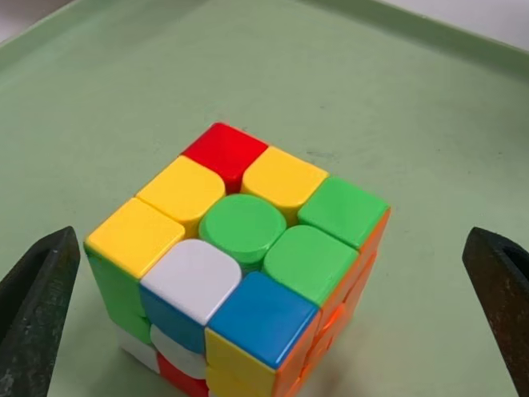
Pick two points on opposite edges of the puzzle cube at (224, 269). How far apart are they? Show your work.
Real size: about 7.5 cm
Endpoints: (153, 372), (302, 159)
Size in the image = sqrt((302 - 153)^2 + (372 - 159)^2) = 260 px
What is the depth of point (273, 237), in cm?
12.2
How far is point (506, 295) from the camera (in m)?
0.103
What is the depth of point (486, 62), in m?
0.250
